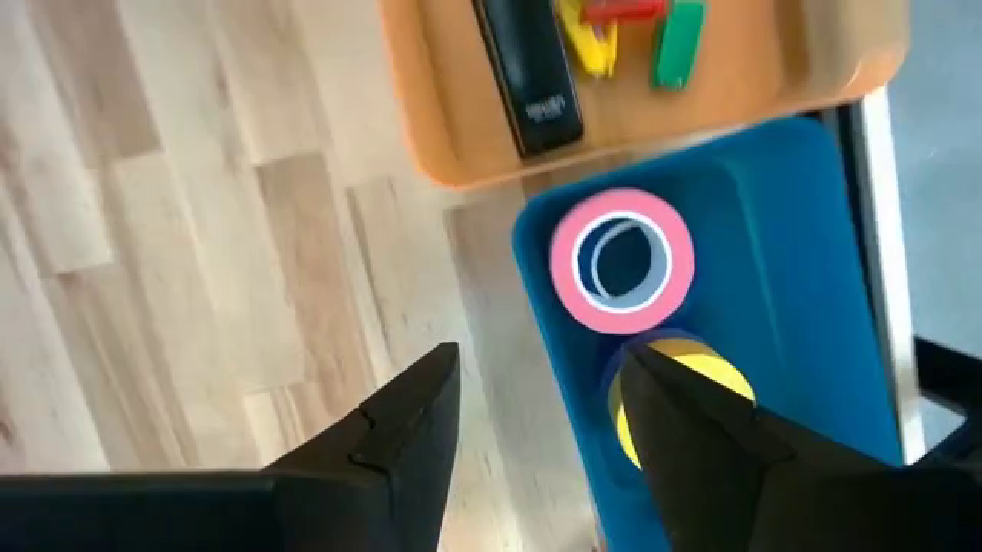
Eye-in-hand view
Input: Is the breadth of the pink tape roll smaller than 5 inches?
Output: Yes.
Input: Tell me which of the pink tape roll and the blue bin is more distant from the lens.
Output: From the camera's viewpoint, the farther of the pink tape roll and the blue bin is the blue bin.
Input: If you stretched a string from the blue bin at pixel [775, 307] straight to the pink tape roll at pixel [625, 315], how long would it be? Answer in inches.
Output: The direct distance between the blue bin at pixel [775, 307] and the pink tape roll at pixel [625, 315] works out to 4.0 inches.
